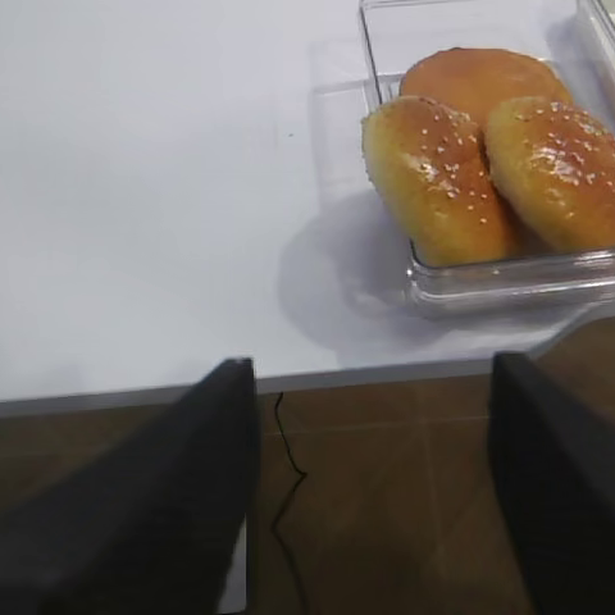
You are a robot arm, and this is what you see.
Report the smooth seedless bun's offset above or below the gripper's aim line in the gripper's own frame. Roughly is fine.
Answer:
I'd say 2 in up.
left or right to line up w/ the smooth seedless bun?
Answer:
Should be right.
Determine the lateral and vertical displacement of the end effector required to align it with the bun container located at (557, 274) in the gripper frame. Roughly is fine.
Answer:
You'd move 3 in to the right and 1 in down.
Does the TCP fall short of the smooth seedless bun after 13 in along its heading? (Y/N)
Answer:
N
